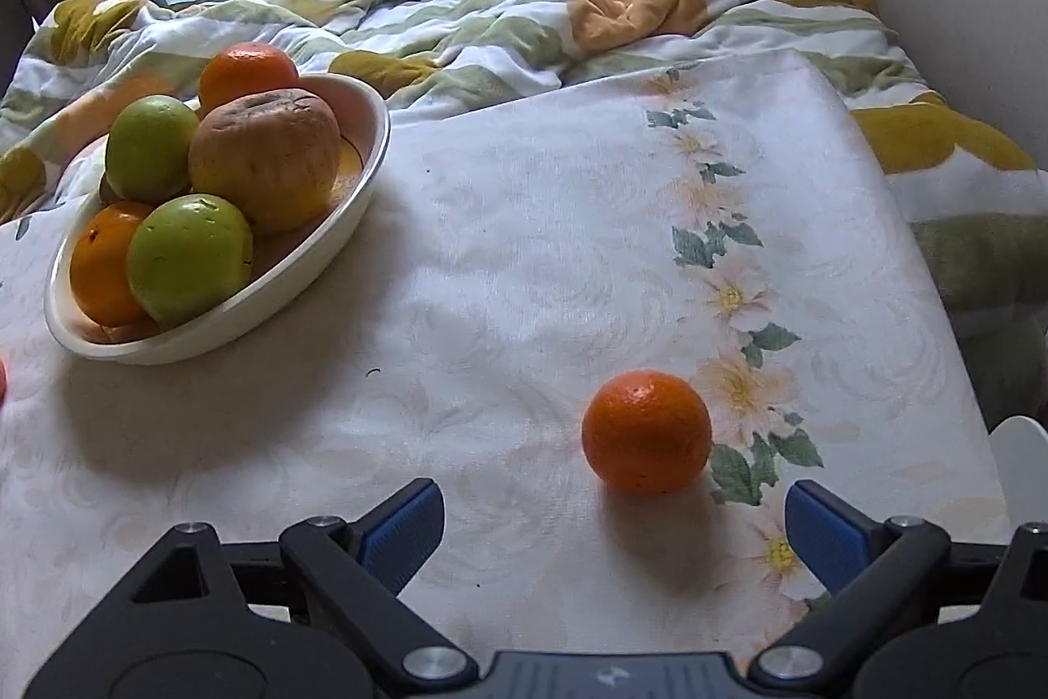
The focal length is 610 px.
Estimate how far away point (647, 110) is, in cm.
30.8
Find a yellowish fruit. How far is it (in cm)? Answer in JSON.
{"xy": [266, 154], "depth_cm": 20.2}
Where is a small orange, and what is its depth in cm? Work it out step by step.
Location: (644, 432)
Endpoints: (582, 432), (711, 432)
Span in pixels = 711 − 582 = 129 px
Actual span ≈ 3.6 cm
Depth = focal length × actual span / span in pixels = 610 × 3.6 / 129 = 17.0 cm
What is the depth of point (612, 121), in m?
0.299
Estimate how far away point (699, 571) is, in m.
0.165
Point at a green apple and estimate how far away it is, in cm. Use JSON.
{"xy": [193, 249], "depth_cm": 17.8}
